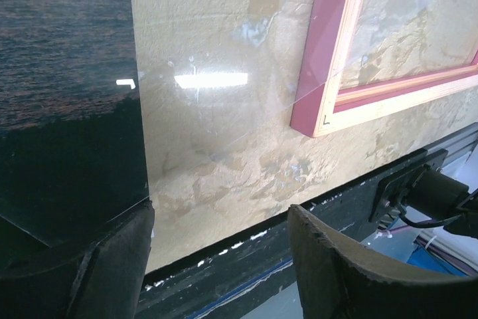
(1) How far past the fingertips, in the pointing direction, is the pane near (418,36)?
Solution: 0.160 metres
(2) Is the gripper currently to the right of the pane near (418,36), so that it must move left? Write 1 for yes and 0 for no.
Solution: 0
